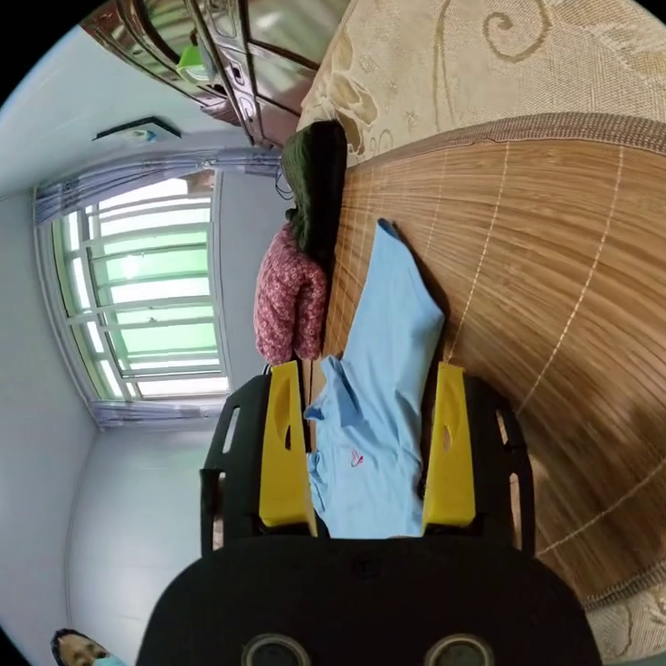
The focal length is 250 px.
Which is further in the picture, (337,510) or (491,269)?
(337,510)

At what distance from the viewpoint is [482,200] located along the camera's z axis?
126 mm

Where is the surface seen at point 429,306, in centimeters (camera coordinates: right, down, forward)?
(6.8, -2.0, 17.2)

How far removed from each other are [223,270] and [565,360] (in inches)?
88.75

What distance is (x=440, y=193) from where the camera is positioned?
0.557ft

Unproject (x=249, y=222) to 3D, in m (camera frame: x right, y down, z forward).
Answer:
(-0.665, -0.869, 1.865)

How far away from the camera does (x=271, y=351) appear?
59.6 cm

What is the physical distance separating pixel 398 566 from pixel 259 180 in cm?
214.7

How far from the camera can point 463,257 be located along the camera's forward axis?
149 millimetres

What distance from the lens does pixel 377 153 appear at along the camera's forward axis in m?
0.291

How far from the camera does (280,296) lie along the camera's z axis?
1.741 ft

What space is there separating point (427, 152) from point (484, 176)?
0.086 m

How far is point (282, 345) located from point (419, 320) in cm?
45.3

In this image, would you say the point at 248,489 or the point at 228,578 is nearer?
the point at 228,578

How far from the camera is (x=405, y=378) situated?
184 millimetres

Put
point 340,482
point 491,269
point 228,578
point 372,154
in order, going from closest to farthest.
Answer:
point 228,578 < point 491,269 < point 372,154 < point 340,482

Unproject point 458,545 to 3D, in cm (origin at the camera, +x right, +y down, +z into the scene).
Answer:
(2.6, 4.6, 3.7)

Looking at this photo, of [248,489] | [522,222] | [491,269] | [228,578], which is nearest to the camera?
[228,578]

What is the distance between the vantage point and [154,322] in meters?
2.179

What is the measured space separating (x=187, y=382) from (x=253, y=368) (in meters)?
0.843

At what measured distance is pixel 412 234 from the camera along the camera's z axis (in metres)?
0.217

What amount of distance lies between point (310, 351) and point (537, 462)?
1.846 ft

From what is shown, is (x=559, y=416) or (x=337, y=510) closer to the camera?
(x=559, y=416)
